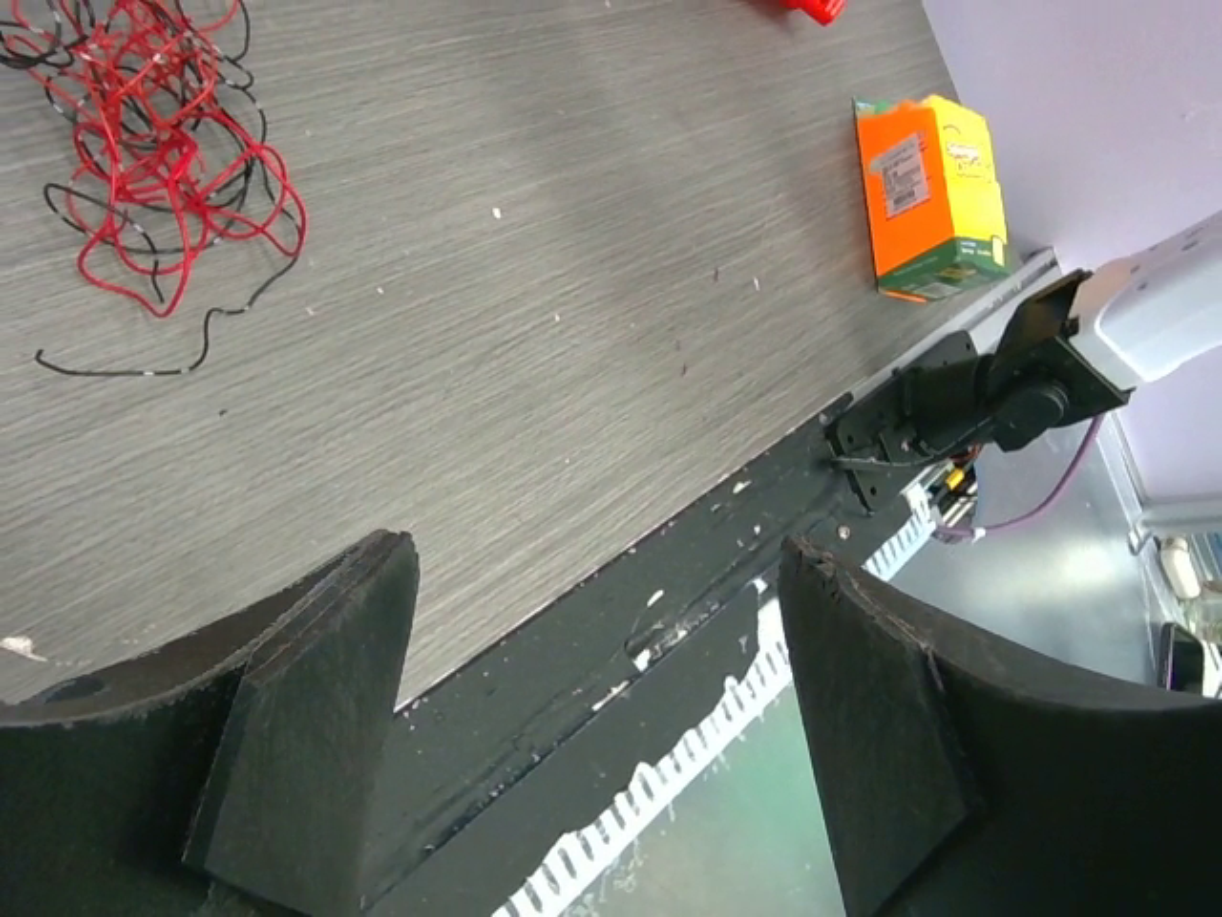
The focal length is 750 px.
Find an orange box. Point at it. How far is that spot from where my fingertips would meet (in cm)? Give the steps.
Where the fingertips would meet: pixel (596, 554), depth ≈ 14.9 cm
Orange box: pixel (928, 195), depth ≈ 52.7 cm
Forward = object depth - fingertip depth = 52.7 - 14.9 = 37.8 cm
Right of the fingertips ≈ 22.7 cm
Down from the fingertips ≈ -20.7 cm
Straight-line distance = √(forward² + right² + down²) = √(37.8² + 22.7² + (-20.7)²) = 48.7 cm
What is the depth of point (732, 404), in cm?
46.5
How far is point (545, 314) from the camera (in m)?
0.399
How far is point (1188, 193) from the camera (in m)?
0.640
